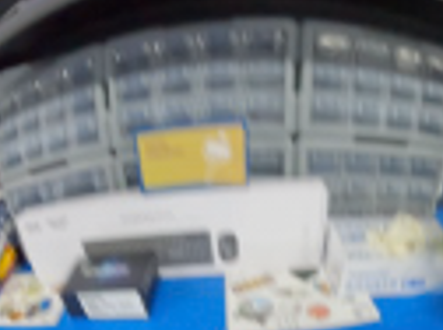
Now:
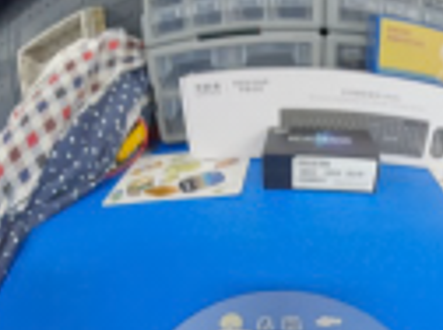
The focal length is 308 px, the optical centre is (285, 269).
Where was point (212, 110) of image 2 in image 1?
[40, 244]
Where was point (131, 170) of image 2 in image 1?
[5, 289]
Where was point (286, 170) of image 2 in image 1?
[77, 304]
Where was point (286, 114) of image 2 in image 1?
[85, 244]
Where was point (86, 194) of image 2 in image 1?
out of view
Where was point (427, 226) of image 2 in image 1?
out of view
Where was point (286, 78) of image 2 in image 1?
[78, 214]
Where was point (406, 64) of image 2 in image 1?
[169, 179]
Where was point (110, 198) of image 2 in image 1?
out of view
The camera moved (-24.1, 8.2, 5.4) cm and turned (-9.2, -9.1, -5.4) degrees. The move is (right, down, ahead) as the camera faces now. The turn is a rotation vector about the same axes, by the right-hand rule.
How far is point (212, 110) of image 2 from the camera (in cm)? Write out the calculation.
Match in image 1: (40, 244)
Lens distortion: too large to triangulate
Depth ≈ 39.3 cm
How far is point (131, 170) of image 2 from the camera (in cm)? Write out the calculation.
Match in image 1: (5, 289)
Lens distortion: too large to triangulate
Depth ≈ 45.0 cm
